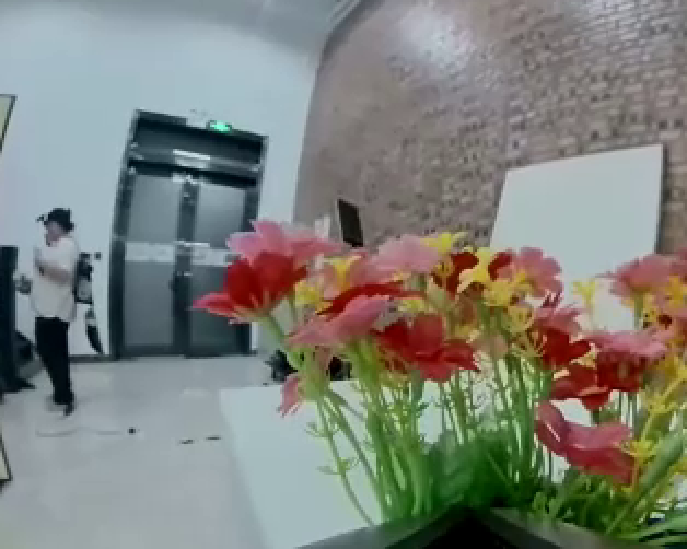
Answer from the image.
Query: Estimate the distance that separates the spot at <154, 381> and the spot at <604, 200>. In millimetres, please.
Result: My estimate is 4296 millimetres.
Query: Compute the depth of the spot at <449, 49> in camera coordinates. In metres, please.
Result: Its depth is about 2.568 metres.
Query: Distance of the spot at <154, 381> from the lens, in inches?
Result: 141.1 inches.
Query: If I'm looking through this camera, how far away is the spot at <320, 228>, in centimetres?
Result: It's 434.2 centimetres away.
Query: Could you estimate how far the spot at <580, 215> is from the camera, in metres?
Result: I'd say 1.289 metres.
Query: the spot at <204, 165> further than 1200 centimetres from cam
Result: No
